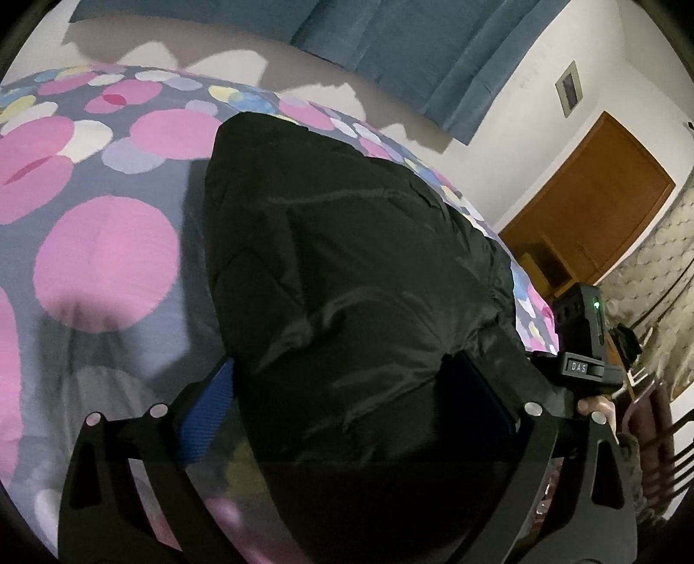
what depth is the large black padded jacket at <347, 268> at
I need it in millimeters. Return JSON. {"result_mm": 114}
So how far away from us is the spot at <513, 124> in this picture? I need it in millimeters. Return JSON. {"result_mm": 1127}
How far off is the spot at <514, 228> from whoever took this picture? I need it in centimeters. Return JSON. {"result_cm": 199.4}
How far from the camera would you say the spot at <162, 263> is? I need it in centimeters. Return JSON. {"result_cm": 16.1}
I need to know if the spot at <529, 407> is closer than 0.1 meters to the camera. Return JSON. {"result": true}
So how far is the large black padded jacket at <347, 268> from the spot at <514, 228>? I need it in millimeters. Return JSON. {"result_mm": 2423}
